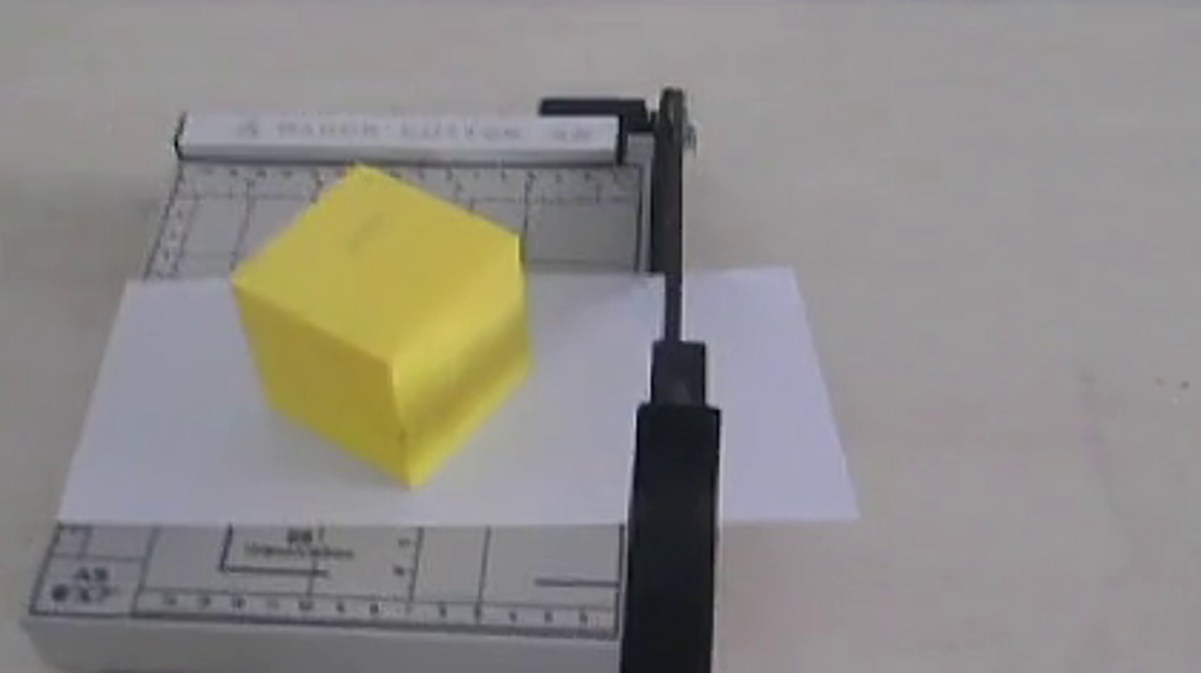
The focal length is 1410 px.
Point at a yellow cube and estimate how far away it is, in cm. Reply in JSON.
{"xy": [385, 307], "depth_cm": 39.1}
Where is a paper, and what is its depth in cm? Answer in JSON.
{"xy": [187, 448], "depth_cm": 44.6}
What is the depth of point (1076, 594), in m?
0.43
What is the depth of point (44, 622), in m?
0.41
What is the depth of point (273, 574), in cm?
41.5
